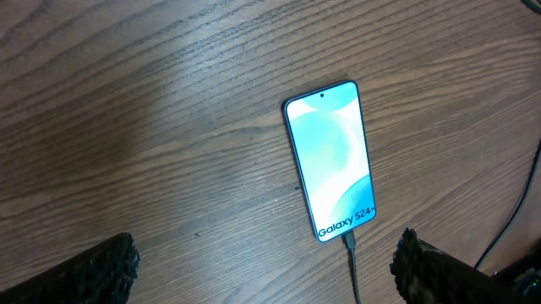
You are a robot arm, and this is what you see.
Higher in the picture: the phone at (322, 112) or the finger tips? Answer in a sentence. The phone at (322, 112) is higher in the picture.
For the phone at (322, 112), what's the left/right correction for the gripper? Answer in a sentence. The off-center distance of the phone from the gripper centerline is 4.7 centimetres right.
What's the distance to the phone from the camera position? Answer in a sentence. From the lens, the phone is about 24.9 centimetres away.
